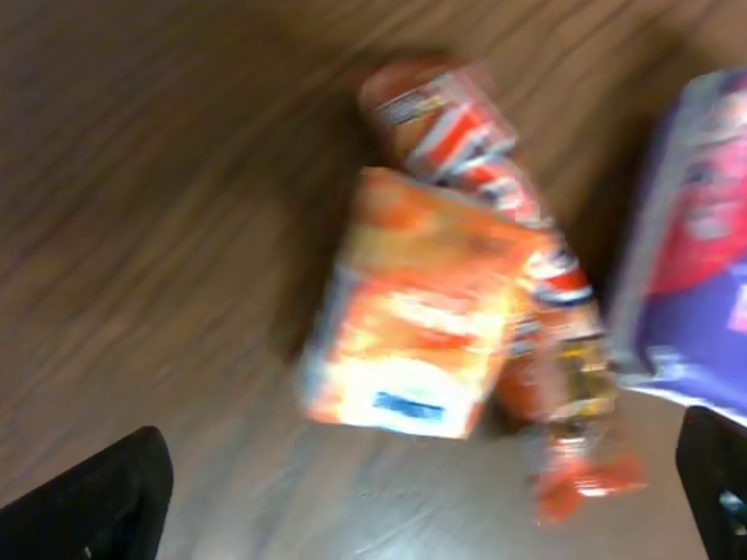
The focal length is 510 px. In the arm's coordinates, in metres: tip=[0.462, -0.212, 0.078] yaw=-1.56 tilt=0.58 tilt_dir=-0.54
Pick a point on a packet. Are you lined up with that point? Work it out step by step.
Packet: at (406, 349)
Going straight down, the gripper lands at: (346, 404)
Error right in the picture ≈ 0.016 m
Error up in the picture ≈ 0.016 m
Picture right, in the arm's axes = (cos(yaw), sin(yaw)) = (cos(-1.56), sin(-1.56)) = (0.011, -1.000)
Picture up, in the arm's axes = (-sin(yaw), cos(yaw)) = (1.000, 0.011)
Move = error right × picture right + error up × picture up = 0.016 × (0.011, -1.000) + 0.016 × (1.000, 0.011) = (0.016, -0.016) m
Target = tip + move = (0.462, -0.212) + (0.016, -0.016) = (0.478, -0.228) m
Length of the move = √(0.016² + (-0.016)²) = 0.023 m
Lined up (within 0.02 m)? 0.023 ≥ 0.02, so no
